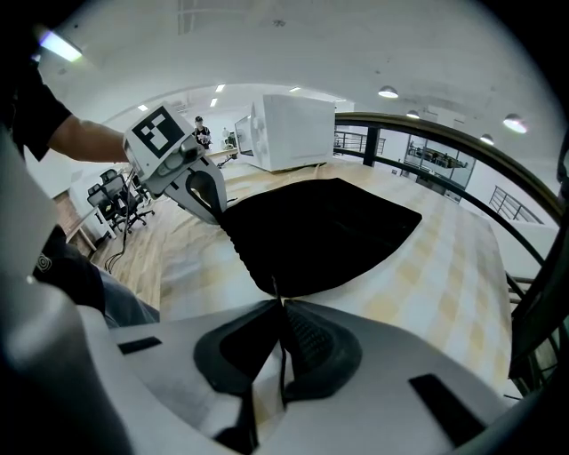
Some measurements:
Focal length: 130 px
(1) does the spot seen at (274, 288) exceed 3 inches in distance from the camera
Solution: Yes
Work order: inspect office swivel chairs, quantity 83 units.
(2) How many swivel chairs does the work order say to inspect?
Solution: 83 units
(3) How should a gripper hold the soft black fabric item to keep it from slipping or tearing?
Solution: Pinch its edge firmly but gently
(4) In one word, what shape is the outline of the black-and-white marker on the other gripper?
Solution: Square
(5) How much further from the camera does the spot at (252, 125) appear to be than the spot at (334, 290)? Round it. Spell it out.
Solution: Nine inches
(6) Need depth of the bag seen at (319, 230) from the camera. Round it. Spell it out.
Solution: Seven inches
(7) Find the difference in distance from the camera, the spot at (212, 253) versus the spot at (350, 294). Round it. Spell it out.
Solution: Two inches
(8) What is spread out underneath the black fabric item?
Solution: A checkered tablecloth
